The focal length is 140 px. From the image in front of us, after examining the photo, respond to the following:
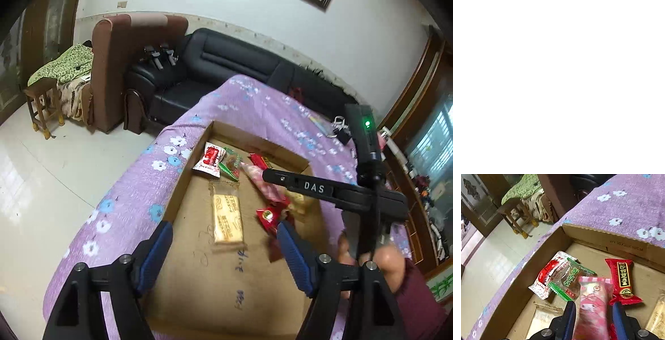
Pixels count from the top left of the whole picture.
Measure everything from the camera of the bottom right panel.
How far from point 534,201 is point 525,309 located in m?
1.510

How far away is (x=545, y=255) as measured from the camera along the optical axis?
21.1 centimetres

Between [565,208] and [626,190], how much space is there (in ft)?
3.663

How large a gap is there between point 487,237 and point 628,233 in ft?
9.878

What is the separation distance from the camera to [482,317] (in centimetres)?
22.9

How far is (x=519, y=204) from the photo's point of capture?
5.430ft

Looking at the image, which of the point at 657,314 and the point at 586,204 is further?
the point at 586,204

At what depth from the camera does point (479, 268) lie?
2100 mm

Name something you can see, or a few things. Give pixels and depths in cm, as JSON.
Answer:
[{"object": "pink pack", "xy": [592, 312], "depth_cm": 12.3}, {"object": "green pack", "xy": [572, 281], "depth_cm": 16.9}, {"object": "red bar", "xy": [622, 280], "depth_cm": 14.0}, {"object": "white pack", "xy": [546, 277], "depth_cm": 18.8}]

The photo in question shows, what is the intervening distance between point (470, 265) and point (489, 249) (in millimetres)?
571

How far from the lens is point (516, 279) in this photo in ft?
0.625

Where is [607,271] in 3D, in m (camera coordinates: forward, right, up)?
(0.173, 0.055, -0.018)

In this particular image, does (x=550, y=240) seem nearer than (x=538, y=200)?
Yes

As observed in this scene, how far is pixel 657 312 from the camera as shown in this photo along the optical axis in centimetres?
11.0

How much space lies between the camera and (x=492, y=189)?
7.945 ft

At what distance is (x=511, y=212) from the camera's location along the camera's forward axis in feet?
5.787

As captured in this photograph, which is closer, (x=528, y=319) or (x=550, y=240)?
(x=528, y=319)

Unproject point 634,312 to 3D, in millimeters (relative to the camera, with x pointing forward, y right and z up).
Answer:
(129, 73, -59)
